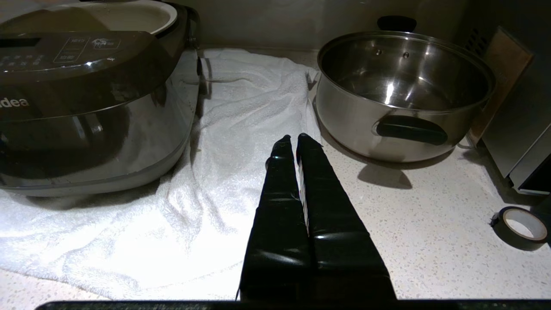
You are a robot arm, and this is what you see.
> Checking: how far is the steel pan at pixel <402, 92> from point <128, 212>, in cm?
43
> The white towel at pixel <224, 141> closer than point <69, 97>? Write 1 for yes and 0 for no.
0
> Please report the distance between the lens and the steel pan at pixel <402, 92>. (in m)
0.44
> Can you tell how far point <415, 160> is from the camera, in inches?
13
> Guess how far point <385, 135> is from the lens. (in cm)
26
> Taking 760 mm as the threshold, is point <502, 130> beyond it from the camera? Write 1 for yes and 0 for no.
0
